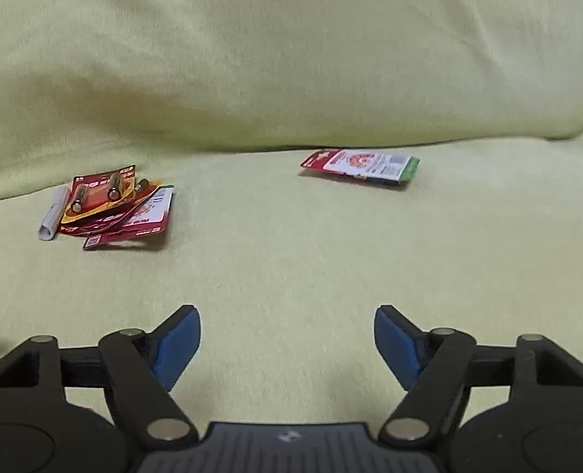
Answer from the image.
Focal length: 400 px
farther one between the surface at column 371, row 55 and the surface at column 59, row 21: The surface at column 371, row 55.
range to the surface at column 318, row 402: 7.6 inches.
sensor-to-surface at column 349, row 44 distance: 14.8 inches.
camera depth of the surface at column 462, row 223: 13.1 inches.
the surface at column 139, row 90 depth: 13.8 inches.
